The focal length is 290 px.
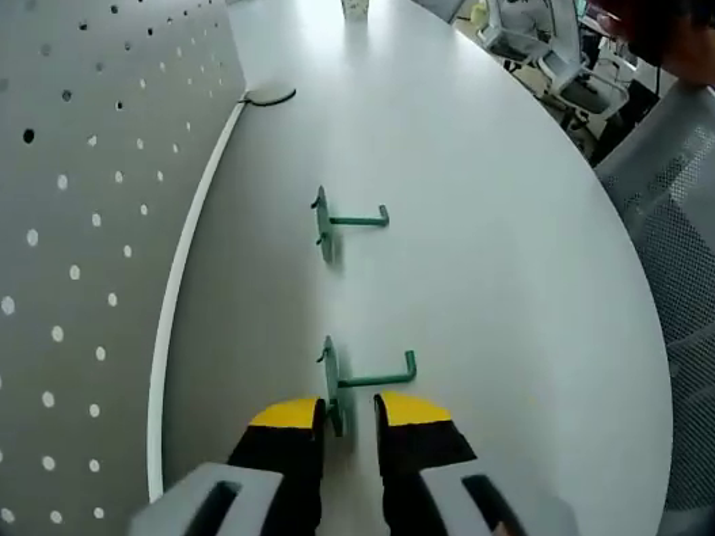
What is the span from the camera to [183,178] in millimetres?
159

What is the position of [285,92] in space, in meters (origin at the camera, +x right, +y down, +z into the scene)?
(-0.074, -0.185, 0.256)

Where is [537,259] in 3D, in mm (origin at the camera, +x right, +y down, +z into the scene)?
(115, -5, 157)

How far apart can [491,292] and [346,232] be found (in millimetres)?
91

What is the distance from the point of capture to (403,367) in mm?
130

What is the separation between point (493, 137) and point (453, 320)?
17.8 cm

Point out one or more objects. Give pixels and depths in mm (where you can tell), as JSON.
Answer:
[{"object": "table", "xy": [505, 244], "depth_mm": 163}, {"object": "pegboard", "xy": [57, 244]}]

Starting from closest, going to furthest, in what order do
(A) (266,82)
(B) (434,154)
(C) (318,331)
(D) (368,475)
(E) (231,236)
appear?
(D) (368,475)
(C) (318,331)
(E) (231,236)
(B) (434,154)
(A) (266,82)

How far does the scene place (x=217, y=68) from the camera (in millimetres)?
184

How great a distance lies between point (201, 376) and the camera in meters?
0.127

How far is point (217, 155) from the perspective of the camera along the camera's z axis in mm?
205

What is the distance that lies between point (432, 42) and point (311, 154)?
36.4 cm

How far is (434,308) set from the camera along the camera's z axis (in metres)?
0.145

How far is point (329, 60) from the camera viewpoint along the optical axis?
30.8 centimetres

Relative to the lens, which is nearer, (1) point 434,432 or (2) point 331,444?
(1) point 434,432

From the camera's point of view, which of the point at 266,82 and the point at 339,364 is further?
the point at 266,82

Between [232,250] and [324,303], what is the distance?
6.8 cm

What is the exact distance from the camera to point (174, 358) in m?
0.130
